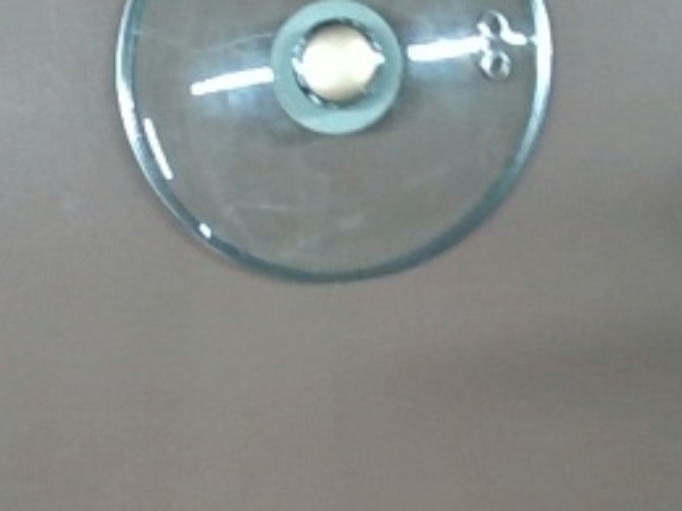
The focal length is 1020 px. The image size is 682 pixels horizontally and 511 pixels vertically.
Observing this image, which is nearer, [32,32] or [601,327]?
[32,32]

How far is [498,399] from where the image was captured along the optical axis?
620mm

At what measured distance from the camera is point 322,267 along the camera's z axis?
1.983ft

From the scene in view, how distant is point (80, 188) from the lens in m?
0.592

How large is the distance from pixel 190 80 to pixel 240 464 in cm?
23.1

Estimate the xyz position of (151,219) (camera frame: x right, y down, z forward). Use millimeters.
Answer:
(-112, -20, 596)

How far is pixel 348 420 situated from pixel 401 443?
3.5 centimetres

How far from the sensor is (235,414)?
2.011 ft

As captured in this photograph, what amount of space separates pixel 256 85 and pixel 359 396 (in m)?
0.193

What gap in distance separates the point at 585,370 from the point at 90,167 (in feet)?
1.036

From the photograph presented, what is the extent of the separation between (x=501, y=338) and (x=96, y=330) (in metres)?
0.242

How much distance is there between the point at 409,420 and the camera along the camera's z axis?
2.029 ft

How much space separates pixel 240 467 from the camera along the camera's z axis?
0.617 metres

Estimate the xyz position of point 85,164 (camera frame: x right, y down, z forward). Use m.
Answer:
(-0.150, -0.053, 0.590)

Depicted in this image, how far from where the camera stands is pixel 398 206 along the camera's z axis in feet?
1.978

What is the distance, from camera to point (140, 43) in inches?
22.98

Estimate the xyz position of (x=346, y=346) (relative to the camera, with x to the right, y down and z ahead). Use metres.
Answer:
(0.002, 0.055, 0.611)

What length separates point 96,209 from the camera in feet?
1.948

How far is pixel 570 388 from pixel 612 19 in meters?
0.212

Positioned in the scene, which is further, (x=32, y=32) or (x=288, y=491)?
(x=288, y=491)
